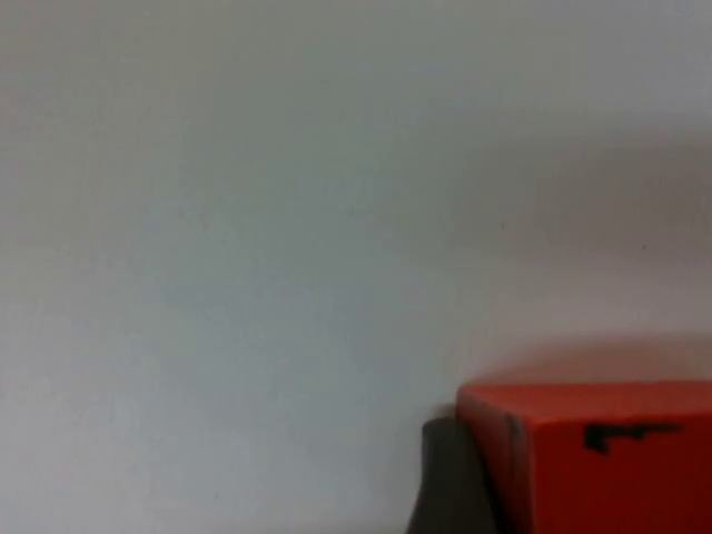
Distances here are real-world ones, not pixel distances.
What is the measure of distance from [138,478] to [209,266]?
0.131 feet

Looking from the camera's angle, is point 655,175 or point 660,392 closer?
point 660,392

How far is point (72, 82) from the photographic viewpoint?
12.3cm

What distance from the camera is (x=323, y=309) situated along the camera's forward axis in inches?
4.89

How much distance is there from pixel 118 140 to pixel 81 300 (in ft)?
0.097

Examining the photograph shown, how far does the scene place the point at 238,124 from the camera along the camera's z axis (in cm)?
12.4

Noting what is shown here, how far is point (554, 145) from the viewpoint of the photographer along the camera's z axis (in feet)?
0.419

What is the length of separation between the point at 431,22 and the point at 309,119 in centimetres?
2.9

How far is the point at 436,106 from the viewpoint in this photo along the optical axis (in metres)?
0.127

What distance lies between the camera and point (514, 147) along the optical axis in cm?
12.7

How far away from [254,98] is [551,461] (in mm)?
82

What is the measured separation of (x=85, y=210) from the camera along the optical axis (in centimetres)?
12.2

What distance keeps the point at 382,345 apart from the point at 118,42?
0.239ft

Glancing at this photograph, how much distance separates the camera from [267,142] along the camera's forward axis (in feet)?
0.409

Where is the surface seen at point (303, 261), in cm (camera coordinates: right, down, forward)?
(-0.9, -0.4, 12.4)

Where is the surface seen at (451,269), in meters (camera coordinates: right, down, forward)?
(0.018, -0.003, 0.126)

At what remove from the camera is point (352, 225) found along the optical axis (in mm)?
125

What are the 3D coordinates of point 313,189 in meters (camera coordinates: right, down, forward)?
(-0.008, -0.018, 0.125)

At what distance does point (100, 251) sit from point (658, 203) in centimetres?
10.3
